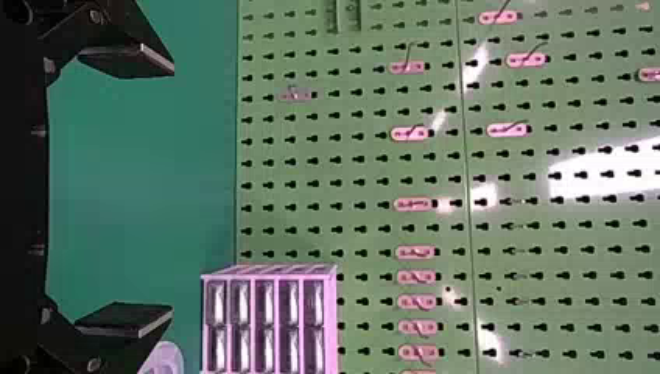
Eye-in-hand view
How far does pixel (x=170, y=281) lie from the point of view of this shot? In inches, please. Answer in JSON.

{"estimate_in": 19.5}

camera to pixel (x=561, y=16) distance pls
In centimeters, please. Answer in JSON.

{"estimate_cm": 70.6}

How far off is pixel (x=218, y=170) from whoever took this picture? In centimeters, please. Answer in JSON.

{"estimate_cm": 66.5}

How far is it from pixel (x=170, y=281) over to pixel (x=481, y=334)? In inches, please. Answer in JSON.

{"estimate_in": 23.2}

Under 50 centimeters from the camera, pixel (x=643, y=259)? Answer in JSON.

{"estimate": false}

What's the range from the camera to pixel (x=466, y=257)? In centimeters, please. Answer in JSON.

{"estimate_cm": 68.4}

